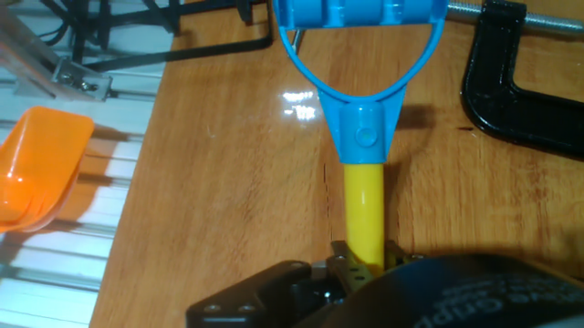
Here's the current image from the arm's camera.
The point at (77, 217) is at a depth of 36.5 cm.
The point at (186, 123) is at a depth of 38.8 cm.
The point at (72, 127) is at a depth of 36.3 cm.
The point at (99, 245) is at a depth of 35.4 cm.
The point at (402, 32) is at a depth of 40.5 cm.
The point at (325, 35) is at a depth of 41.1 cm.
